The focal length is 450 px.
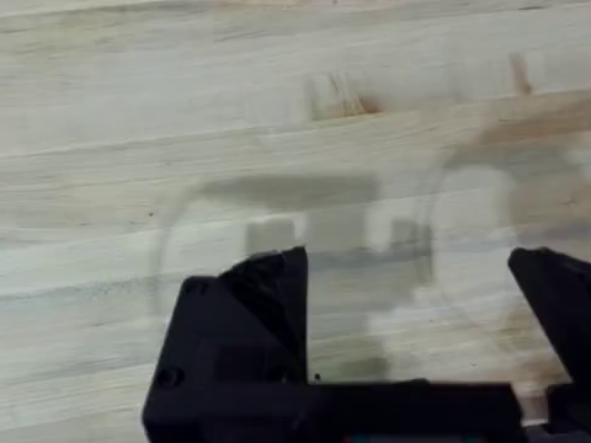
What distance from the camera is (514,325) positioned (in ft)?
1.577

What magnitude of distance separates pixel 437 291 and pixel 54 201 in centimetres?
41.0

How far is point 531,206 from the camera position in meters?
0.478

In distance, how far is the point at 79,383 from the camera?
47.0cm

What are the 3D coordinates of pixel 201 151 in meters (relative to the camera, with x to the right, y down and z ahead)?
(-0.097, -0.072, 0.467)

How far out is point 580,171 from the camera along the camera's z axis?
0.479 meters

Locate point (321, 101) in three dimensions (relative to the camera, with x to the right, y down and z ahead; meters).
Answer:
(0.028, -0.125, 0.470)

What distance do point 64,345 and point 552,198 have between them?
21.21 inches

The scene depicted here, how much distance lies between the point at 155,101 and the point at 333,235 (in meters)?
0.229

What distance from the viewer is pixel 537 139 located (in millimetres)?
477

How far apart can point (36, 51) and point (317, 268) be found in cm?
36.1

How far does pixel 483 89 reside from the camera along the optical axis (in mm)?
474

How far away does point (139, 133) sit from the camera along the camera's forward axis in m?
0.465

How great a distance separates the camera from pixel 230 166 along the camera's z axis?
0.469 meters

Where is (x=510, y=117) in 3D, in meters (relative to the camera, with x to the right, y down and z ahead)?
(0.230, -0.111, 0.475)

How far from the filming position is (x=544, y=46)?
1.557 ft

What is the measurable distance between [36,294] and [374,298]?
35.1cm

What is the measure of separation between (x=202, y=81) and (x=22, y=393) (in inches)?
14.61
